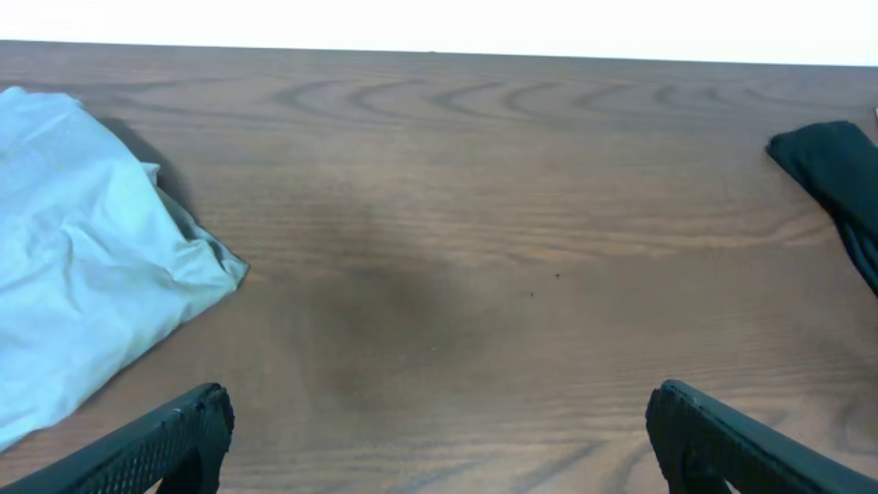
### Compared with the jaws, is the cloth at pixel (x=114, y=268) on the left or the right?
left

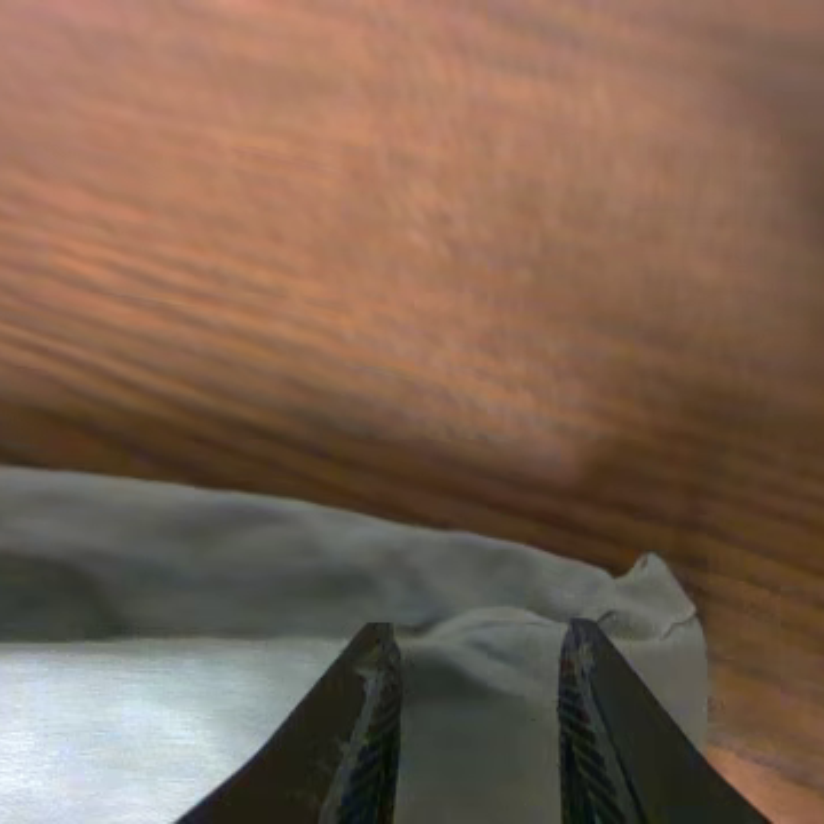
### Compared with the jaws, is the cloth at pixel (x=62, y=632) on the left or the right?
left

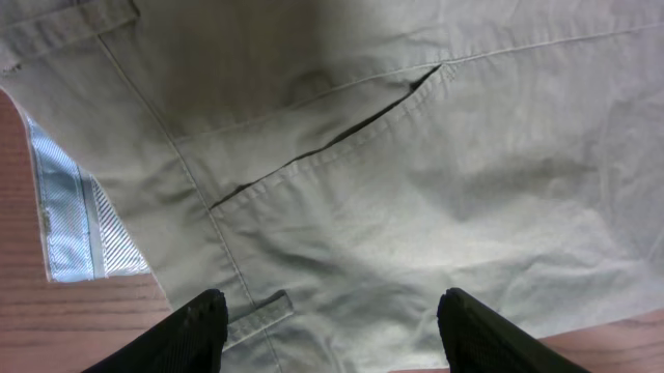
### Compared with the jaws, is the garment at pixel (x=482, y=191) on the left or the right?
right

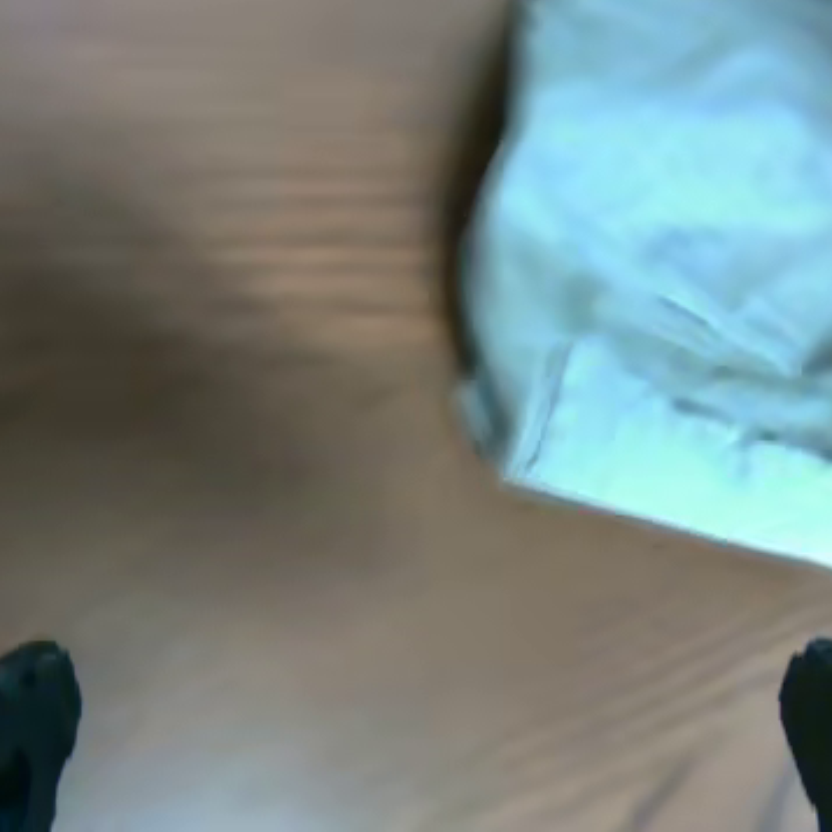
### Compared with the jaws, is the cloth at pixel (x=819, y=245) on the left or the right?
right

